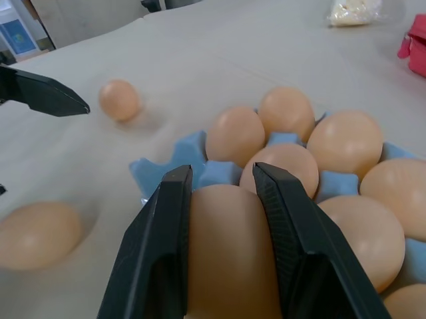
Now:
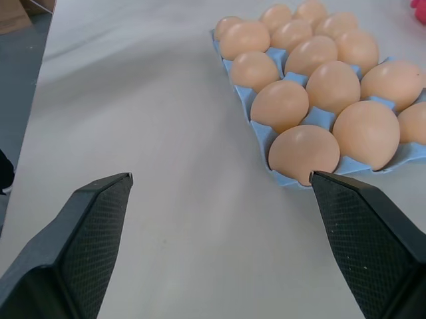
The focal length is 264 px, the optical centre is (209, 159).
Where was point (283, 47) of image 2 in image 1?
hidden
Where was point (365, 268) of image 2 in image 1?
on the gripper
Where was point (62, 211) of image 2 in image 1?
on the gripper
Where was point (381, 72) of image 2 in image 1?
moved
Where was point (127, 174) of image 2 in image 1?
on the gripper
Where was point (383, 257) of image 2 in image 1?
on the gripper
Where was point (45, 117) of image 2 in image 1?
out of view
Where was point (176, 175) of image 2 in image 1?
out of view
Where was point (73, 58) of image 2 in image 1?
out of view
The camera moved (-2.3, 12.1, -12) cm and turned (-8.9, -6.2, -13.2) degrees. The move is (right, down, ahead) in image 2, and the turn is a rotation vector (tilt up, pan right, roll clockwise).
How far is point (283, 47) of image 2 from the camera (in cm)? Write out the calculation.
Match in image 1: hidden, so can't triangulate
Depth ≈ 23.3 cm
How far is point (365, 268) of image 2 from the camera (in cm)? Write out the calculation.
Match in image 1: it moves with the camera, so can't triangulate
Depth ≈ 6.9 cm
